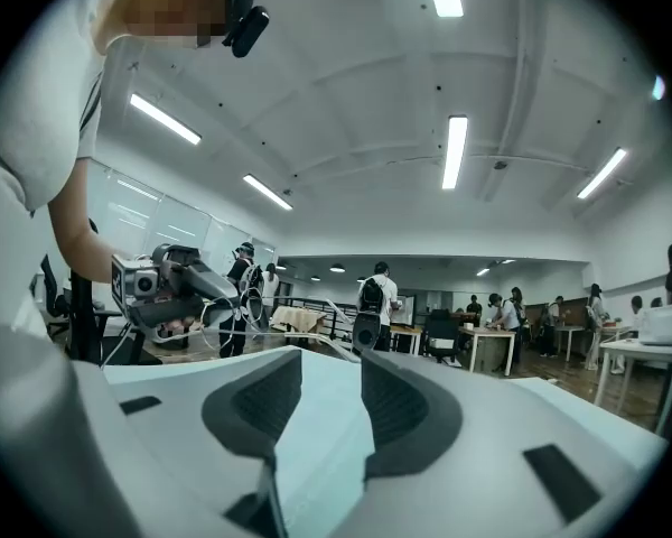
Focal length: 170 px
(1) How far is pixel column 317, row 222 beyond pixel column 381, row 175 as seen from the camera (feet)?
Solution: 4.9ft.
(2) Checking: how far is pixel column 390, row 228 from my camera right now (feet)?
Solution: 12.5ft.
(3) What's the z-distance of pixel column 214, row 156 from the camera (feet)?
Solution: 9.6ft.
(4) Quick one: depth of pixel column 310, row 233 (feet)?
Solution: 16.0ft.
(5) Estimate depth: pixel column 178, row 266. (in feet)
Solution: 0.6ft.
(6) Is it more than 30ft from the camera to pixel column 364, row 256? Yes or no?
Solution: No.
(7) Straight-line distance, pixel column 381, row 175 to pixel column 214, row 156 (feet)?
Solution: 12.6ft.
